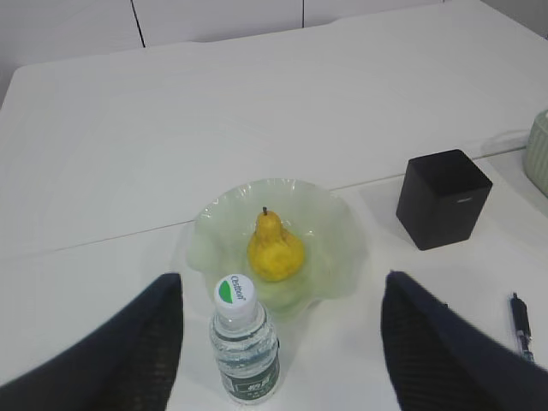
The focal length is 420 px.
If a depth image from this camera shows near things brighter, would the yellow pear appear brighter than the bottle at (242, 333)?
no

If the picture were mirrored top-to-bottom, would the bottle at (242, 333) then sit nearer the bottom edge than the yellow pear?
no

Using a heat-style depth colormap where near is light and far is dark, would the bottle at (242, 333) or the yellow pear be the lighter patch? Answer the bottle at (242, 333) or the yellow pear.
the bottle

